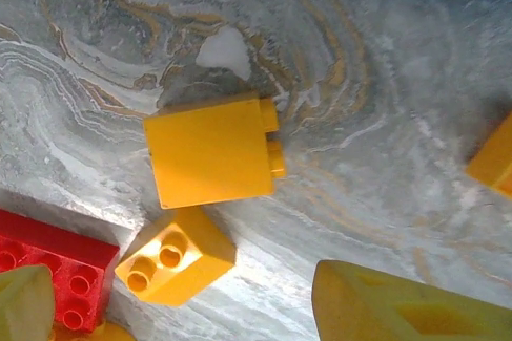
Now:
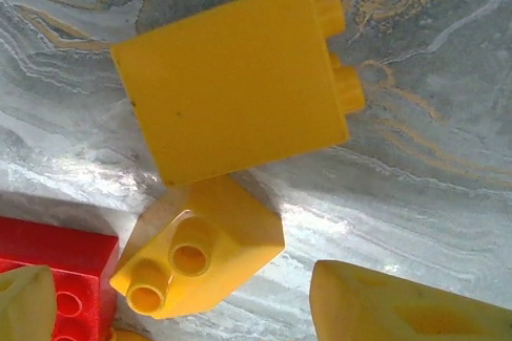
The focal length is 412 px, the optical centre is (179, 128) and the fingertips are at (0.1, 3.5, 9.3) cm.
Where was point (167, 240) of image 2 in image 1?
[157, 244]
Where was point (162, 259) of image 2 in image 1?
[152, 256]
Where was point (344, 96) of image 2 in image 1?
[274, 168]
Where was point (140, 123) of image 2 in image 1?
[152, 166]
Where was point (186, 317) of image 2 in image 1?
[159, 316]
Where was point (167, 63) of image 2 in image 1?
[174, 134]
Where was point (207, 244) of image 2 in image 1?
[183, 250]
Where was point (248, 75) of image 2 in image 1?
[220, 147]
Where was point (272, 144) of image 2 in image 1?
[229, 190]
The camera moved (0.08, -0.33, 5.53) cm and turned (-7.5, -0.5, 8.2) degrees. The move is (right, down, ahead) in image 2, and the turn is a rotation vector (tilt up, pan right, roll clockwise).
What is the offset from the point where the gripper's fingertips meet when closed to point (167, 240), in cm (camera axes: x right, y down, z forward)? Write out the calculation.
Same point in image 1: (157, 244)
Lens distortion: small
With the camera's turn undone = (157, 244) rotated by (7.5, 0.5, -8.2) degrees = (174, 189)
Shift in y = 189 - 240 = -51 px
Pixels from centre = 189 - 128 = 61 px
Depth = (focal length * move down - pixels from centre * move ahead) / shift = (412 * (-0.33) - 61 * 5.53) / (-51) = (-135.96 - 337.33) / (-51) = -473.29 / (-51) = 9.3 cm
Right of the camera = (x - centre x) * depth / focal length = (167 - 179) * 9.3 / 412 = -0.3 cm
Down from the camera = (y - centre y) * depth / focal length = (240 - 128) * 9.3 / 412 = 2.5 cm
Offset = (right, down, depth) - fingertips = (-0.3, 2.5, 9.3) - (0.1, 3.5, 9.3) = (-0.4, -1.0, 0.0) cm
Is that point where the fingertips would close? yes
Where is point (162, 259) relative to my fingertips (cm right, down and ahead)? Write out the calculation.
Same point in image 1: (152, 256)
Lens distortion: small
With the camera's turn undone = (152, 256) rotated by (7.5, 0.5, -8.2) degrees = (171, 201)
Shift in y = 201 - 259 = -58 px
Pixels from centre = 201 - 128 = 73 px
Depth = (focal length * move down - pixels from centre * move ahead) / shift = (412 * (-0.33) - 73 * 5.53) / (-58) = (-135.96 - 403.69) / (-58) = -539.65 / (-58) = 9.3 cm
Right of the camera = (x - centre x) * depth / focal length = (162 - 179) * 9.3 / 412 = -0.4 cm
Down from the camera = (y - centre y) * depth / focal length = (259 - 128) * 9.3 / 412 = 3.0 cm
Offset = (right, down, depth) - fingertips = (-0.4, 3.0, 9.3) - (0.1, 3.5, 9.3) = (-0.5, -0.5, 0.0) cm
Is that point where the fingertips would close? yes
